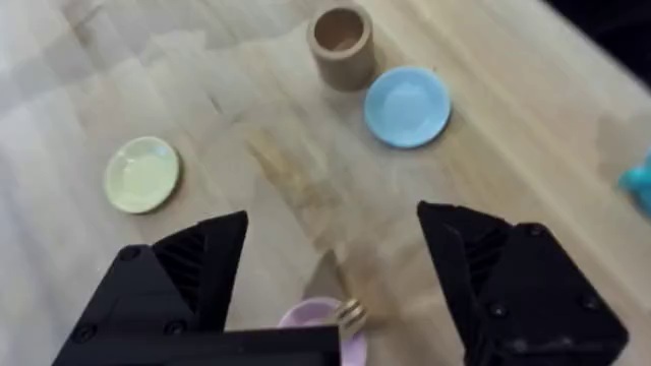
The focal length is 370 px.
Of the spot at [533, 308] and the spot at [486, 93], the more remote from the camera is the spot at [486, 93].
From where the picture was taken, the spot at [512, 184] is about 0.330 m away.
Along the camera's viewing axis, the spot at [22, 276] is 0.379 m out.
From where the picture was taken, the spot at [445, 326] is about 0.311 m away.
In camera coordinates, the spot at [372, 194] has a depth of 0.346 m.
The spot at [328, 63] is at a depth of 0.333 m.
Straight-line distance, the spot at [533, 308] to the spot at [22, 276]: 0.465 m.
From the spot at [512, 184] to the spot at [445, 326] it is 0.137 m.
